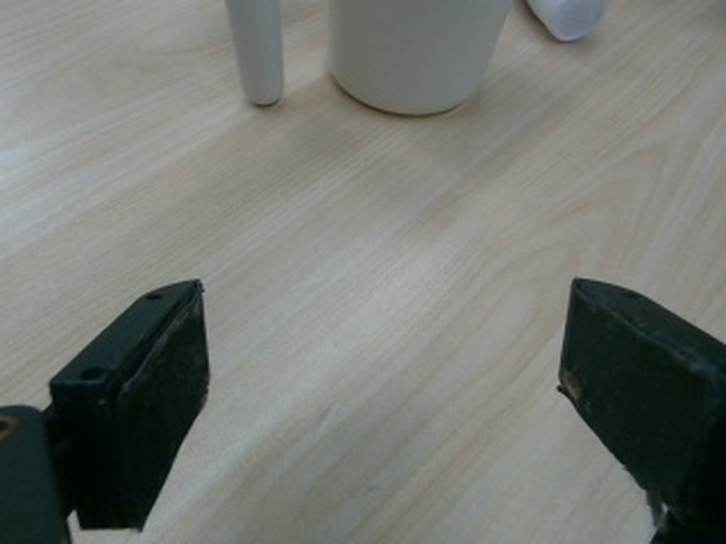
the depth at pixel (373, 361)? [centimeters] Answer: Roughly 14.8 centimeters
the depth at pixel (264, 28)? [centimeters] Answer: Roughly 17.2 centimeters
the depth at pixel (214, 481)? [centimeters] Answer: Roughly 12.6 centimeters
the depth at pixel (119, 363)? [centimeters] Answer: Roughly 6.6 centimeters
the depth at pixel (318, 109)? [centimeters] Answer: Roughly 20.8 centimeters
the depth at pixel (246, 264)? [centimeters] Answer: Roughly 16.2 centimeters
